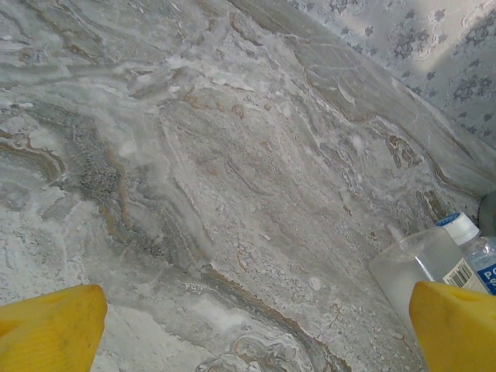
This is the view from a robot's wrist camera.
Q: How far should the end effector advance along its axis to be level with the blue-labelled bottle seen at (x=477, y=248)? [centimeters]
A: 15.1 cm
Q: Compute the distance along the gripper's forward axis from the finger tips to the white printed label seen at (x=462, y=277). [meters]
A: 0.106 m
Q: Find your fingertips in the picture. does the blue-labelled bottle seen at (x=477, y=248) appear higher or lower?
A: higher
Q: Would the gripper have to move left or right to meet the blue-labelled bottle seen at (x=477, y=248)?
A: right
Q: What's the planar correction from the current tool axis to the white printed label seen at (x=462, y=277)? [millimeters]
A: right by 154 mm, down by 86 mm
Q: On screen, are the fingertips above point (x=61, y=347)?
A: yes
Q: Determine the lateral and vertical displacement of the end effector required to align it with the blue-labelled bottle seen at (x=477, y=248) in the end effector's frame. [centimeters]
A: right by 19.8 cm, down by 9.3 cm
